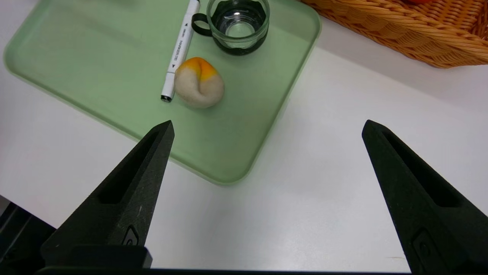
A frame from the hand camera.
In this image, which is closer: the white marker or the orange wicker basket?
The orange wicker basket, by the look of it.
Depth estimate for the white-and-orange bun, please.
About 29.5 cm.
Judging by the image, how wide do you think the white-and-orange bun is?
Roughly 6.0 cm.
